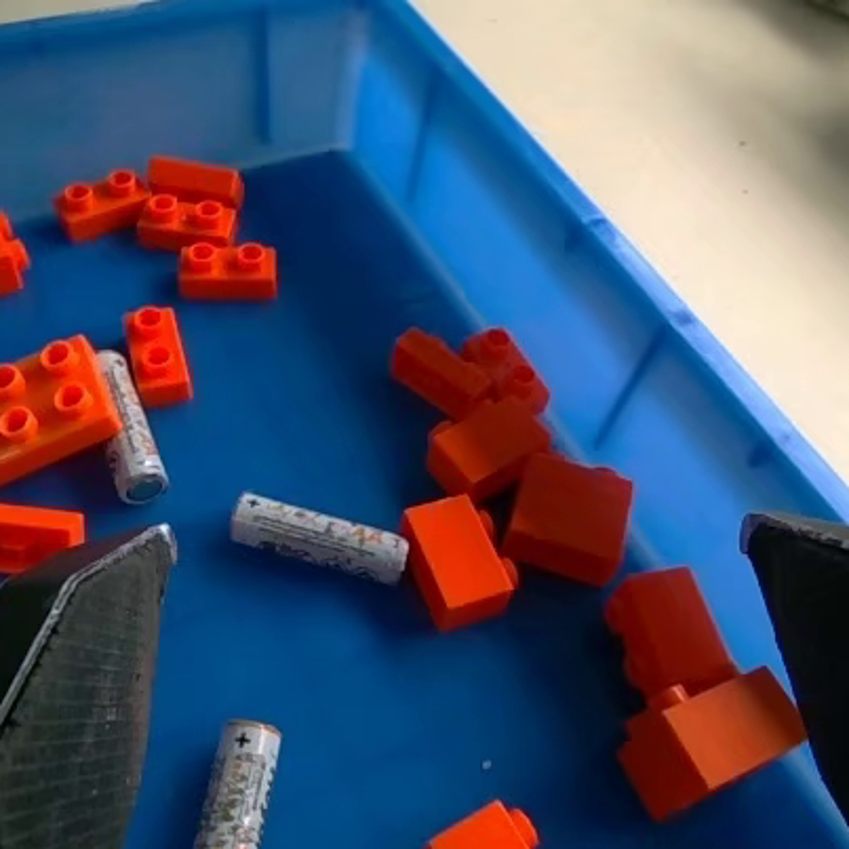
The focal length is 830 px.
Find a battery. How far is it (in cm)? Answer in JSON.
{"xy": [266, 525], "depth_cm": 21.0}
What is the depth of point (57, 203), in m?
0.273
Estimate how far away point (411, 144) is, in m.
0.268
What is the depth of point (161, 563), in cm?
9.7
